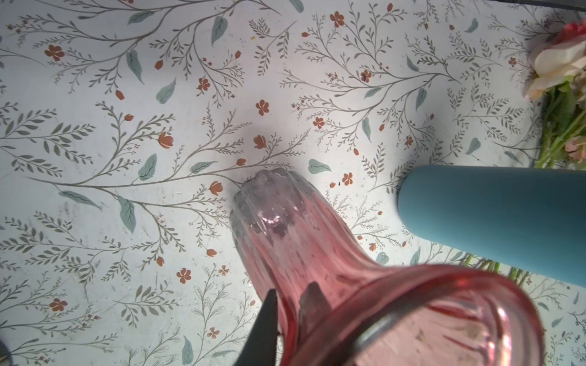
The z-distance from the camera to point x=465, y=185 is 21.3 cm.
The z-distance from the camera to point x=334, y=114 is 27.4 cm.
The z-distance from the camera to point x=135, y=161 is 23.1 cm.
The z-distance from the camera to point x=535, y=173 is 17.4 cm.
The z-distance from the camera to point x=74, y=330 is 22.9 cm.
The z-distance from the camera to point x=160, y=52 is 22.9 cm.
